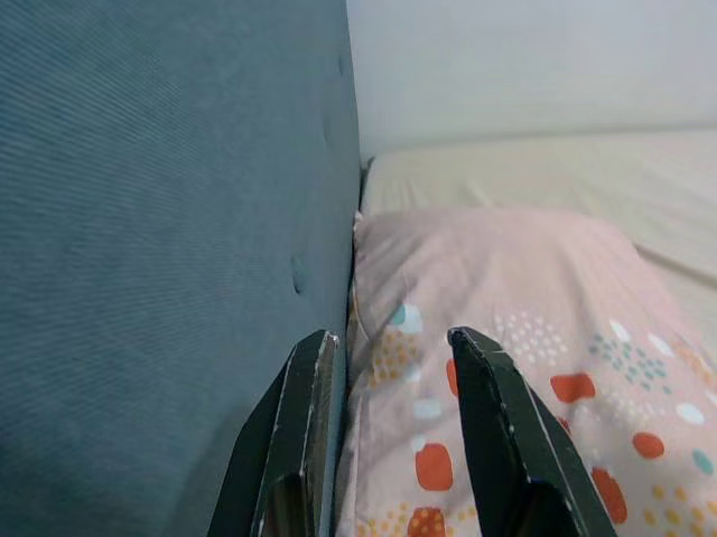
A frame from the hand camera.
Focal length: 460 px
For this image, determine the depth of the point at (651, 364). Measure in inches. around 14.7 inches
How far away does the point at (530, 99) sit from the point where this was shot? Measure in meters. around 0.873 meters
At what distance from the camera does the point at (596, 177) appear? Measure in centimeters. around 80.8 centimeters
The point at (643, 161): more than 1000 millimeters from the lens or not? no
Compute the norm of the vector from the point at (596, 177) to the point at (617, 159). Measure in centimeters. around 7.6 centimeters
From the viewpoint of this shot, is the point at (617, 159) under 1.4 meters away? yes
